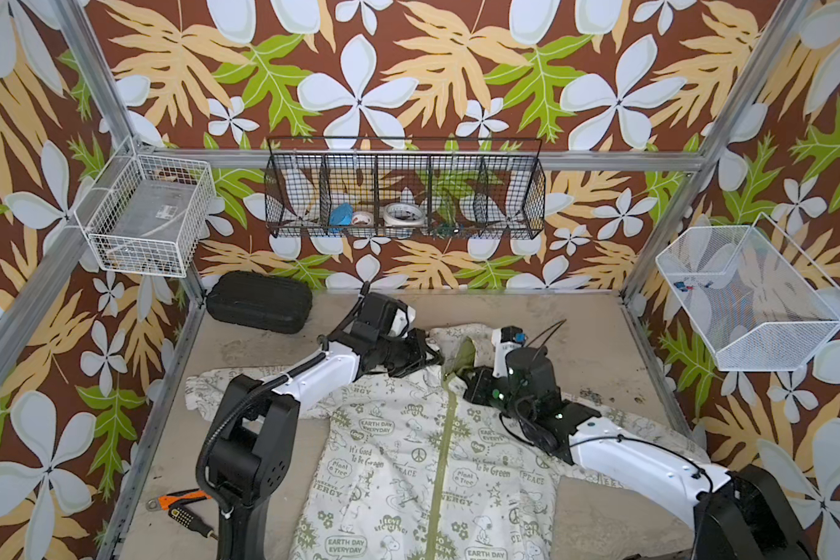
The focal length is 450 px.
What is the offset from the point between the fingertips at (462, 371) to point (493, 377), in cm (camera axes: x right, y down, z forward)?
3.9, 0.2, -9.5
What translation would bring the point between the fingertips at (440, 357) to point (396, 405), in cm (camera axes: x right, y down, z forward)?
-9.0, 10.9, 6.7
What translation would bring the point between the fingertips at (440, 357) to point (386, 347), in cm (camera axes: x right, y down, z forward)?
-11.1, -2.3, -11.5
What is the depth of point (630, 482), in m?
0.548
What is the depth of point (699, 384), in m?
0.994
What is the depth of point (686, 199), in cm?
101.6
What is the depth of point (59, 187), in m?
0.749
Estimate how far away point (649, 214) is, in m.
1.080
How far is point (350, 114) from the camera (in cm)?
89.6
